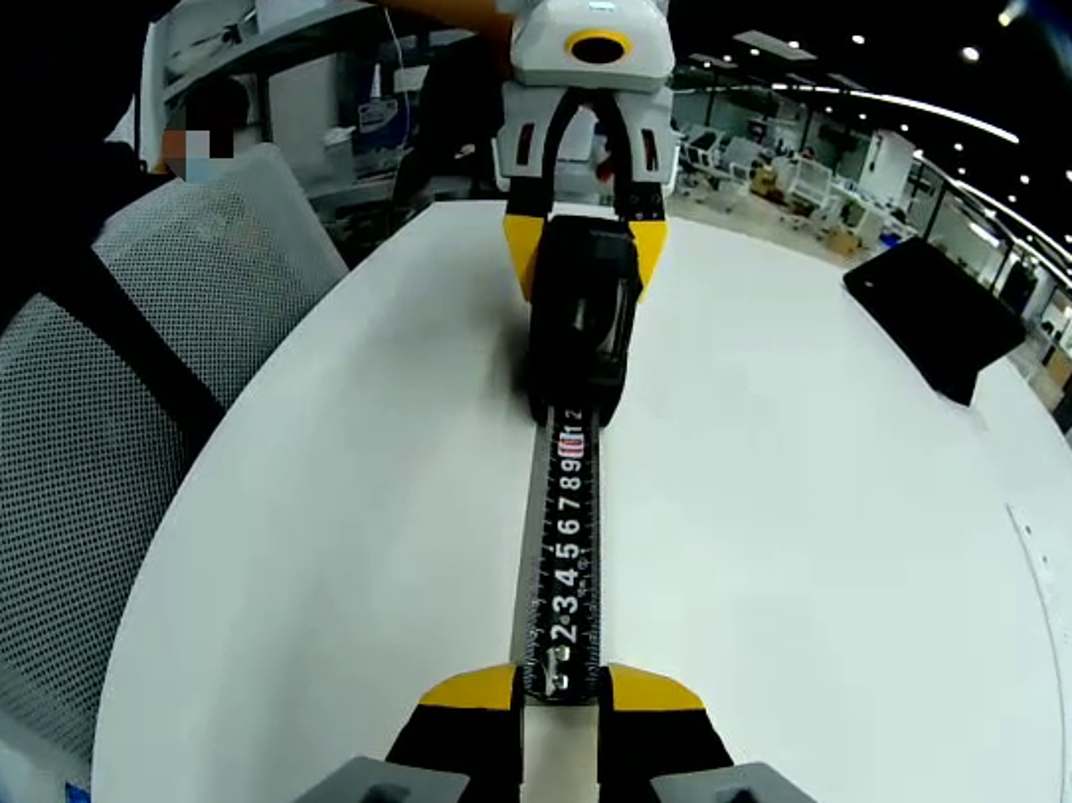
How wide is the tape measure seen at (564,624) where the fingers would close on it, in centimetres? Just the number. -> 2.4
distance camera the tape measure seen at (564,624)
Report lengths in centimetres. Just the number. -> 12.7
